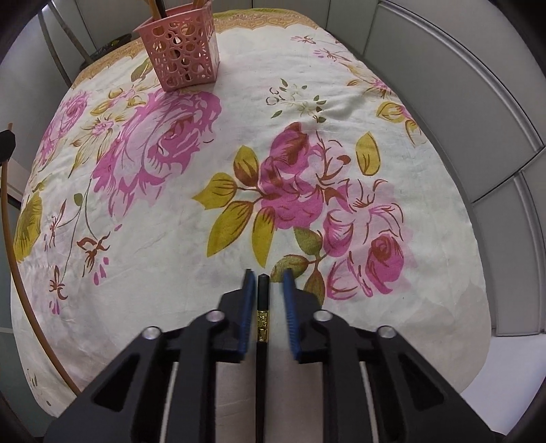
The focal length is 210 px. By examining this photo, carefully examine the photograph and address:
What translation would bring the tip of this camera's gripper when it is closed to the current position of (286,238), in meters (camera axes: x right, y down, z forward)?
(0.010, -0.028, 0.006)

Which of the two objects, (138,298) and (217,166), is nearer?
(138,298)

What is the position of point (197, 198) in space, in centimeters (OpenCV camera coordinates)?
(-5.2, -1.9, 14.6)

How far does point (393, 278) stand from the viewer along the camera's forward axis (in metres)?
0.123

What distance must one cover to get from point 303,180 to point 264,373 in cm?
13.4

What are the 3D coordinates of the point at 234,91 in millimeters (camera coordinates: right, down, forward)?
(-37, -142, 189)

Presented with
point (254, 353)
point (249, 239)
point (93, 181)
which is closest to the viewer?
point (254, 353)

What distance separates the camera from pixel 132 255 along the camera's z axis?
13.1 centimetres

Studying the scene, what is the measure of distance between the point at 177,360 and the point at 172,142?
0.172 meters

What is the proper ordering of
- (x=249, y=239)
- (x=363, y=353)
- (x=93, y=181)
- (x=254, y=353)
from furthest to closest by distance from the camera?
(x=93, y=181) > (x=249, y=239) > (x=254, y=353) > (x=363, y=353)

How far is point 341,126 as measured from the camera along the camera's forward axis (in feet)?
0.547

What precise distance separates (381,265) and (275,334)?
8.2cm

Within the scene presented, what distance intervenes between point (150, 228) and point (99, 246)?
0.184 ft

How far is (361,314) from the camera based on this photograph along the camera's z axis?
0.382ft

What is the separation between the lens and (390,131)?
0.546 ft

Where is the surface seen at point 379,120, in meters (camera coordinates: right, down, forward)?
(0.112, -0.106, 0.172)

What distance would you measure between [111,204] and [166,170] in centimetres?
6.0

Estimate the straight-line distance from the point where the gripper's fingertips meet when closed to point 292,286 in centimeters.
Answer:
2.4

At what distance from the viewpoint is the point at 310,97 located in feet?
0.601

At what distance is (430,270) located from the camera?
122 mm

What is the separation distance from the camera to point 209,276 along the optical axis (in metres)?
0.127

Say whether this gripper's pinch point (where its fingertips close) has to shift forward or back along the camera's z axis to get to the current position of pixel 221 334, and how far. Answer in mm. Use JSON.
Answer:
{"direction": "back", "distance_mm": 57}

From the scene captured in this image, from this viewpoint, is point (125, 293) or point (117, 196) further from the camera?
point (117, 196)

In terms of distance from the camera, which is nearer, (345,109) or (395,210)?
(395,210)

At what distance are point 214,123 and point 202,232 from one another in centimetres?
10.5

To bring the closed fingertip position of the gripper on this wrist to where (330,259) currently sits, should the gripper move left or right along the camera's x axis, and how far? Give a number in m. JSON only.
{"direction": "right", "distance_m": 0.038}

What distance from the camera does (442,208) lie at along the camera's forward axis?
13.9cm
